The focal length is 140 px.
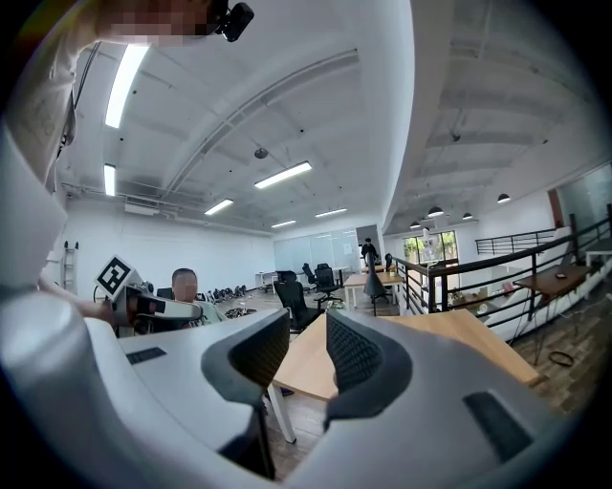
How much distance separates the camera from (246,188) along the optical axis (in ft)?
13.608

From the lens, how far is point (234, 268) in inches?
209.06

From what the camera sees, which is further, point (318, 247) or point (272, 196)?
point (318, 247)

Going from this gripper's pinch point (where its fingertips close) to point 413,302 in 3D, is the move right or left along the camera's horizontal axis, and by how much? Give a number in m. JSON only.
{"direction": "right", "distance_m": 1.618}

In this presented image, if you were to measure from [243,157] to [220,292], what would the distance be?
443.0cm

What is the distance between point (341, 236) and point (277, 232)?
2.927 m

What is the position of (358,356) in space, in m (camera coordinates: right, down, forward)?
(0.029, 0.067, 0.067)

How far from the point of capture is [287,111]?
186.4 centimetres

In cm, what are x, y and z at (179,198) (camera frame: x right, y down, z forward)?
(-382.3, -128.7, 336.4)

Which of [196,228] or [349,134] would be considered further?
[196,228]

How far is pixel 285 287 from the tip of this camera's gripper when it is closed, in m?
1.818

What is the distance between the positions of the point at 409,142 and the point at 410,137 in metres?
0.078

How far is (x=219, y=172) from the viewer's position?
10.205ft

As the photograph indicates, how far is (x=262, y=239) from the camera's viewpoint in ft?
22.213

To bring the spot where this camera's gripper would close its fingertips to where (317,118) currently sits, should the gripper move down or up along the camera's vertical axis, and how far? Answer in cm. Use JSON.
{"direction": "up", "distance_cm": 222.2}

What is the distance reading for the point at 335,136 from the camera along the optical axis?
253.3 centimetres

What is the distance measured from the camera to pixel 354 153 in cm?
309.2

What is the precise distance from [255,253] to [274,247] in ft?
3.025

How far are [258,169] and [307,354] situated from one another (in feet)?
12.648

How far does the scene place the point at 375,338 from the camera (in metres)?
0.063

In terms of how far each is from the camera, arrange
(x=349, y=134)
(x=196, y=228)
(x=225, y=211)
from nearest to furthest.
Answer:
(x=349, y=134) < (x=196, y=228) < (x=225, y=211)

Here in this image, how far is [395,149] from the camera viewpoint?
1.371 metres

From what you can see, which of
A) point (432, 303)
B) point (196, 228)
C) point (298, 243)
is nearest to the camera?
point (432, 303)

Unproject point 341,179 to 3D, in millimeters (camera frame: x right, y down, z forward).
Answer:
(1096, -1971, 4280)

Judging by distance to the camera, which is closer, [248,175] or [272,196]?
[248,175]

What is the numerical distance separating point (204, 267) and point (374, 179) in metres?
6.505

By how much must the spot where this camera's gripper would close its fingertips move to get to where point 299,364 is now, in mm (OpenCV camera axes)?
(-30, 555, 473)
